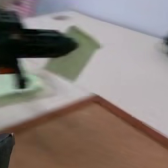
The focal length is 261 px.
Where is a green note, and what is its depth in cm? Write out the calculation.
Position in the image: (73, 55)
Opposite edges: (61, 75), (86, 33)
Span in pixels = √((86 - 61)² + (75 - 33)²) = 49 px
Actual span ≈ 6.4 cm
Depth = focal length × actual span / span in pixels = 261 × 6.4 / 49 = 34.1 cm
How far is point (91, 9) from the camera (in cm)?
80.7
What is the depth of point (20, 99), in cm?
42.9
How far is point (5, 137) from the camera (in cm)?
9.5
